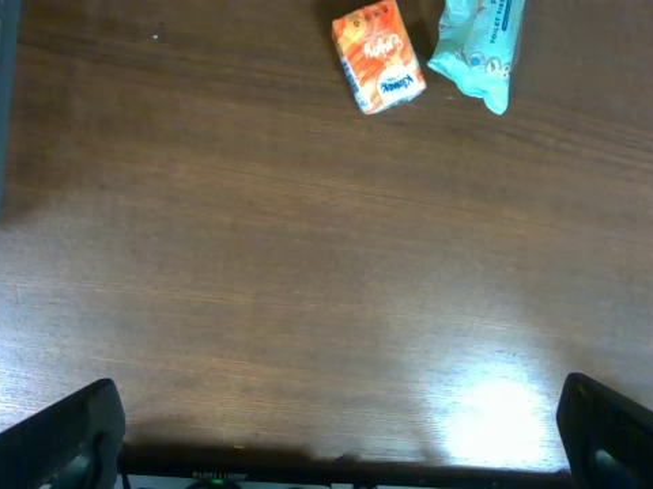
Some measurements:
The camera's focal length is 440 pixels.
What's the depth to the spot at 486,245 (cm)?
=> The spot at 486,245 sits about 40.2 centimetres away.
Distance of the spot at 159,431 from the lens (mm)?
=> The depth is 388 millimetres.
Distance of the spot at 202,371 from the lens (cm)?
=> It's roughly 38.6 centimetres from the lens.
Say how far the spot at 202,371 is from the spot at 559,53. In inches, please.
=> I'd say 16.7 inches.
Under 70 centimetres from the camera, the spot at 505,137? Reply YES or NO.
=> YES.
